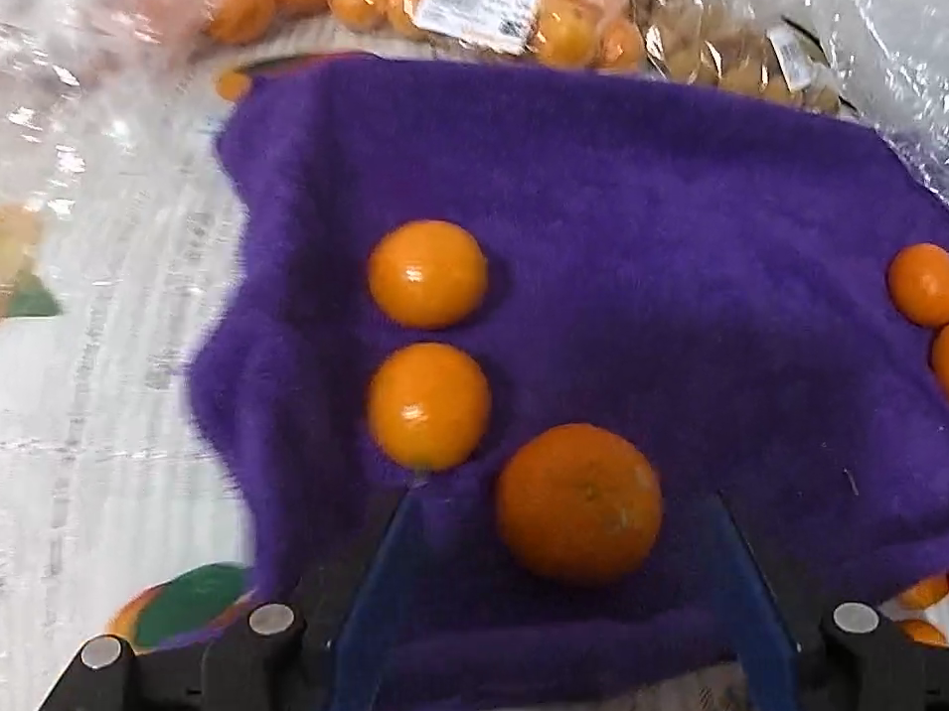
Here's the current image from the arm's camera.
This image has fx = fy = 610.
Is the purple fleece towel @ 691,253 closer to the right or left edge of the photo?
[A] left [B] right
B

To protect a centred gripper from the purple fleece towel @ 691,253, on which side should a bumper pad go, right or left?
[A] right [B] left
A

